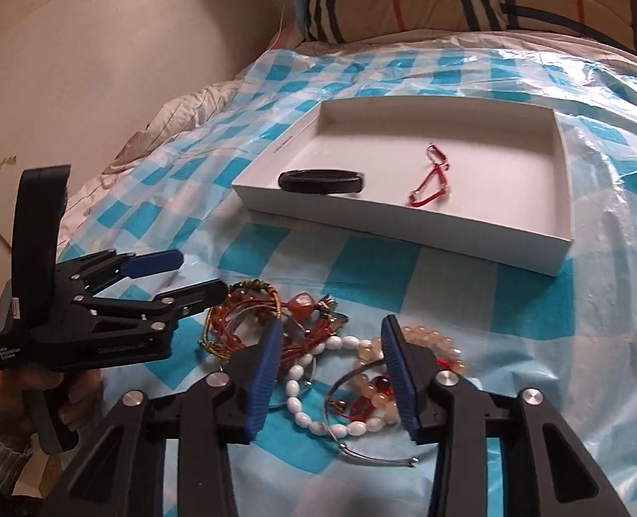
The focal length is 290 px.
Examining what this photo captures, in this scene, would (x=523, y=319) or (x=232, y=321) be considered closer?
(x=523, y=319)

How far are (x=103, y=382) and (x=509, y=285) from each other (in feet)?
1.000

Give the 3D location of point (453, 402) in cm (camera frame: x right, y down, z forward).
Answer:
(3.5, 3.8, 6.5)

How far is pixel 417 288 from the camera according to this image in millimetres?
181

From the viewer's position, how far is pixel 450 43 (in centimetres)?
52.1

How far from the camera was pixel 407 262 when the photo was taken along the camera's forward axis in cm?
19.6

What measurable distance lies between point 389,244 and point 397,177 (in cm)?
7.9

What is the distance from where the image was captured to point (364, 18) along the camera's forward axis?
26.07 inches

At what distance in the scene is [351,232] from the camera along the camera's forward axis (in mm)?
229

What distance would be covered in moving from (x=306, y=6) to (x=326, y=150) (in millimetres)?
846

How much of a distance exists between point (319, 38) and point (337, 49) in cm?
10.3

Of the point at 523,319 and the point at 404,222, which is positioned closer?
the point at 523,319

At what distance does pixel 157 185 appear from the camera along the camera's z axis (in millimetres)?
418

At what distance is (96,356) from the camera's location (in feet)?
0.367

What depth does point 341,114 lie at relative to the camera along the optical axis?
0.349 m

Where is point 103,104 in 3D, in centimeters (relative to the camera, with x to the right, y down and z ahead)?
(-63.2, -44.0, 58.6)

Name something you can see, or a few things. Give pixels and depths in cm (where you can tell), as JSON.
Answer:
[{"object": "white shallow box", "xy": [425, 230], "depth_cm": 18.4}, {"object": "black bracelet", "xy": [321, 182]}, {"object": "wall", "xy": [69, 54]}, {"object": "red cord bracelet", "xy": [430, 179]}]
